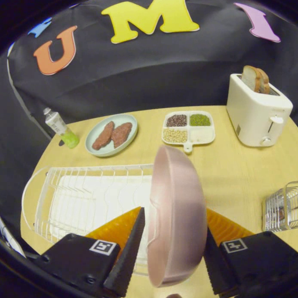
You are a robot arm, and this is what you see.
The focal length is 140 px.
From this vantage point, how far off is the upright plate at (175, 215)?
=> 73 millimetres
For this image, determine the depth of pixel (211, 246).
=> 61 millimetres
closest to cam between pixel (212, 228) and pixel (111, 166)?
=> pixel (212, 228)
Say the depth of pixel (206, 178).
=> 301 millimetres
By how much does the camera's distance to pixel (78, 163) exceed its distance to pixel (231, 136)?
=> 71 millimetres
What distance separates pixel (143, 170) from the camera?
=> 353 millimetres
Straight-line distance, the upright plate at (175, 215) to pixel (231, 136)?
=> 397 millimetres
